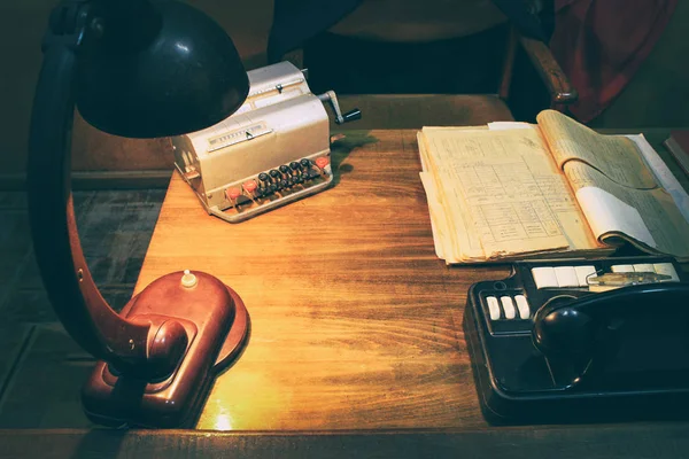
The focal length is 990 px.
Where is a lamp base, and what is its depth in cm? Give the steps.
Pixel: (194, 368)
Endpoints: (114, 426), (229, 287)
Size in the image = sqrt((229 - 114)^2 + (426 - 287)^2) = 180 px
True size ≈ 22.7 cm
Distance = focal length * true size / size in the image = 990 * 22.7 / 180 = 124.8 cm
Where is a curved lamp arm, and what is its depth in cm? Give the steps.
Pixel: (61, 222)
Endpoints: (47, 45), (98, 357)
Size in the image = sqrt((98 - 47)^2 + (357 - 45)^2) = 316 px
True size ≈ 32.1 cm
Distance = focal length * true size / size in the image = 990 * 32.1 / 316 = 100.6 cm
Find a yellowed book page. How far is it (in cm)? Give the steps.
Pixel: (508, 189)
Endpoints: (425, 127), (595, 247)
Size in the image = sqrt((595 - 425)^2 + (247 - 127)^2) = 208 px
True size ≈ 31.3 cm
Distance = focal length * true size / size in the image = 990 * 31.3 / 208 = 149.0 cm
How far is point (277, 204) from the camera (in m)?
1.503
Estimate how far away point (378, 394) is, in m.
1.261
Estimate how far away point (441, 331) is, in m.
1.334
